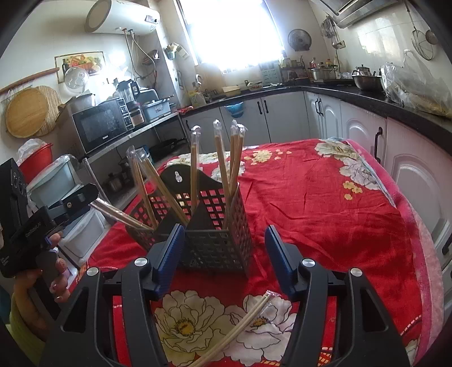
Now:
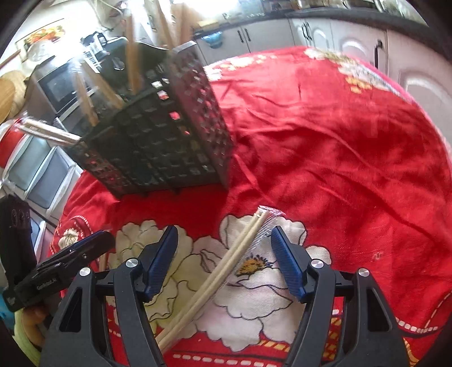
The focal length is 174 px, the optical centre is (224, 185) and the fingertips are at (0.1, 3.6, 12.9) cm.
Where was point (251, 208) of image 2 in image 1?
[262, 291]
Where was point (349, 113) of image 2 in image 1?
[335, 227]
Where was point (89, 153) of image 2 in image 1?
[150, 239]
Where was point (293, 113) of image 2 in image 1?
[296, 228]
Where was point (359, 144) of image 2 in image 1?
[336, 252]
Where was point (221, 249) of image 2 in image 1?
[242, 312]
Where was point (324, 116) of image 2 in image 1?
[316, 231]
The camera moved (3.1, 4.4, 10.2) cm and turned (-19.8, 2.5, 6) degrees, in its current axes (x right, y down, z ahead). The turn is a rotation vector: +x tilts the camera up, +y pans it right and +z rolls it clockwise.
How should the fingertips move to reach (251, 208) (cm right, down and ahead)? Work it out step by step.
Same point in image 1: (262, 291)
Lens distortion: too large to triangulate
Depth ≈ 13.7 cm
Right of the camera = (x - centre x) · depth / focal length = (251 - 224) · 13.7 / 174 = 2.1 cm
Down from the camera = (y - centre y) · depth / focal length = (208 - 185) · 13.7 / 174 = 1.8 cm
From the fingertips = (right, down, depth) - fingertips = (2.1, 1.8, 13.7) - (0.1, 3.6, 12.9) = (2.0, -1.8, 0.8) cm
If I closed now, would that point be between the fingertips? maybe
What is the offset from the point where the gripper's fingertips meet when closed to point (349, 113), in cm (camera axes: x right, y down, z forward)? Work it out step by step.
Same point in image 1: (335, 227)
Lens distortion: too large to triangulate
Depth ≈ 14.0 cm
Right of the camera ≈ 13.6 cm
Down from the camera ≈ -7.9 cm
From the fingertips = (right, down, depth) - fingertips = (13.6, -7.9, 14.0) - (0.1, 3.6, 12.9) = (13.5, -11.5, 1.1) cm
If I closed now, would that point be between the fingertips? no
